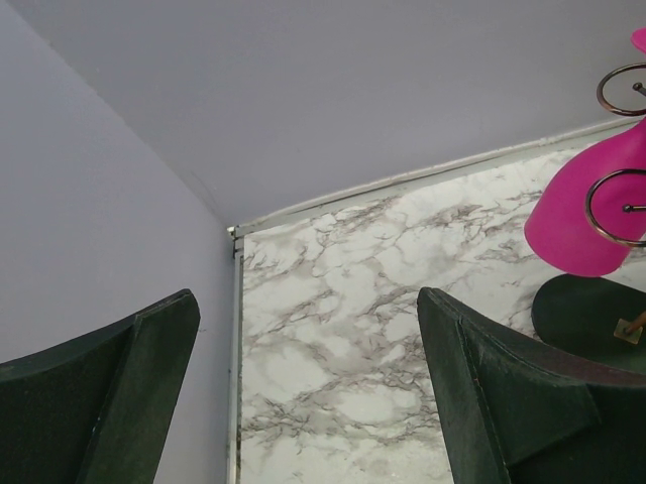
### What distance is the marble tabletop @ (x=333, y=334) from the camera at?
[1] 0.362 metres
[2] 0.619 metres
2

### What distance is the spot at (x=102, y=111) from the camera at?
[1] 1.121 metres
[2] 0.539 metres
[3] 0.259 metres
2

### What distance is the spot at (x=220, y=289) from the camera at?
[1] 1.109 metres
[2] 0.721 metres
2

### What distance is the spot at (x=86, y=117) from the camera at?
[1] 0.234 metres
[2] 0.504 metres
2

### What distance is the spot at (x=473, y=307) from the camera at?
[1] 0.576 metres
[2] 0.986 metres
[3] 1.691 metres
1

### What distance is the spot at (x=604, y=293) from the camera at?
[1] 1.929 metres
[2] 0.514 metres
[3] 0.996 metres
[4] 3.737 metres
2

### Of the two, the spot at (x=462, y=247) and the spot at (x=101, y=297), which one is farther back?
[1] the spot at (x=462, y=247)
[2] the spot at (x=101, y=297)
1

